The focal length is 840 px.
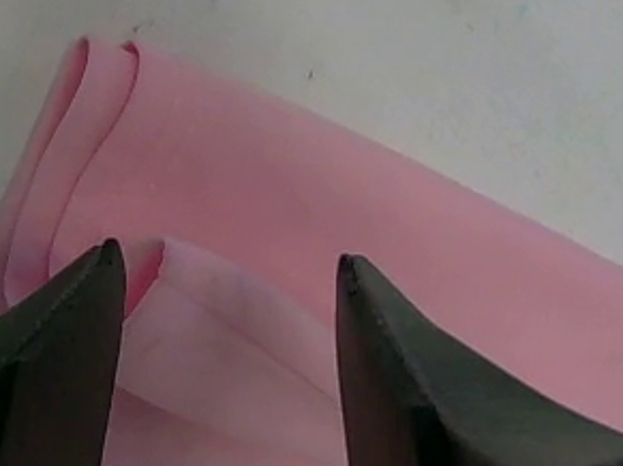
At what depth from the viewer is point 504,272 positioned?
275mm

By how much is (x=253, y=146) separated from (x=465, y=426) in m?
0.150

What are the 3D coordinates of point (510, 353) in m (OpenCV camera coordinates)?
(0.065, 0.039, 0.283)

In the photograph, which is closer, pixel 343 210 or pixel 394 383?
pixel 394 383

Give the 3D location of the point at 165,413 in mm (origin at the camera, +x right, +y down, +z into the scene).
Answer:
(-38, 46, 217)

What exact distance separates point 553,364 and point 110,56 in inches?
7.30

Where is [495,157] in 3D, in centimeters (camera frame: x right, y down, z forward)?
(5.7, -2.4, 26.5)

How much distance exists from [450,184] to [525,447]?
0.628ft

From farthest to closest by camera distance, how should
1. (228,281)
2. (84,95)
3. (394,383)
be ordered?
1. (228,281)
2. (84,95)
3. (394,383)

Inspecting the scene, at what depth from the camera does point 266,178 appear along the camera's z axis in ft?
0.728

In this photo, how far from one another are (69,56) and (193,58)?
3.2 centimetres

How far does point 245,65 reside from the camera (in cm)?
21.3

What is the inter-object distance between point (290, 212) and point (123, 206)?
0.048 meters

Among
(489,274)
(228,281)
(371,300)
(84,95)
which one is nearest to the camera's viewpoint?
(371,300)

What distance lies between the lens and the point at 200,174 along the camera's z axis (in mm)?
211

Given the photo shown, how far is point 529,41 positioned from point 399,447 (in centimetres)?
20.8

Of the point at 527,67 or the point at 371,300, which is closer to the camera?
the point at 371,300

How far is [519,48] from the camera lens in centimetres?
26.4

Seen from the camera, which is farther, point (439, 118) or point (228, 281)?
point (439, 118)

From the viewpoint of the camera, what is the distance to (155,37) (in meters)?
0.199

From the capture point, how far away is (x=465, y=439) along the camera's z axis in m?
0.072

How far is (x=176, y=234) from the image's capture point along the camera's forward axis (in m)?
0.210

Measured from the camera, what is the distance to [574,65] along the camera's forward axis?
0.279m
